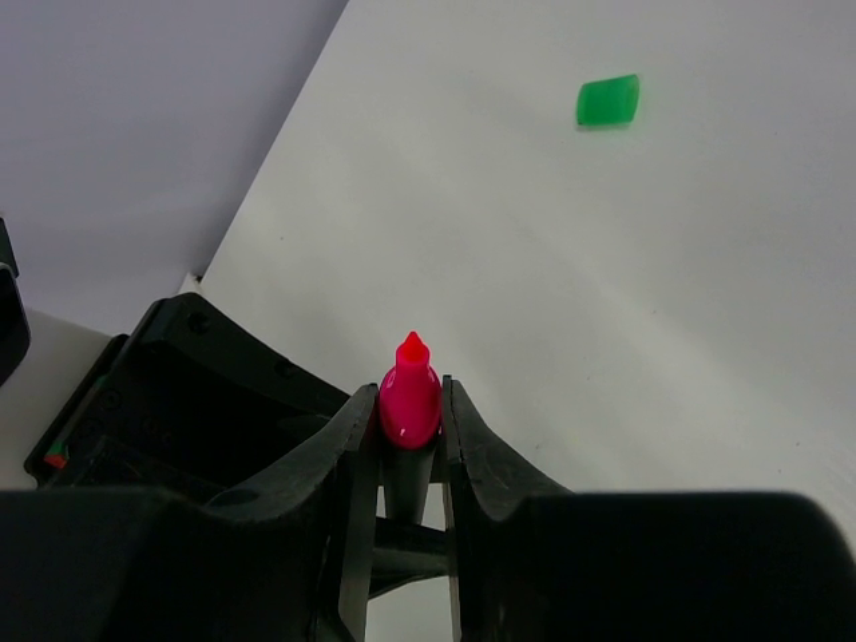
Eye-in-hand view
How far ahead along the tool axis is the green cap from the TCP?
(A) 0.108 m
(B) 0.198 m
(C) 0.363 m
B

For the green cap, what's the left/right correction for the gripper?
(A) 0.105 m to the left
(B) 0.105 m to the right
B

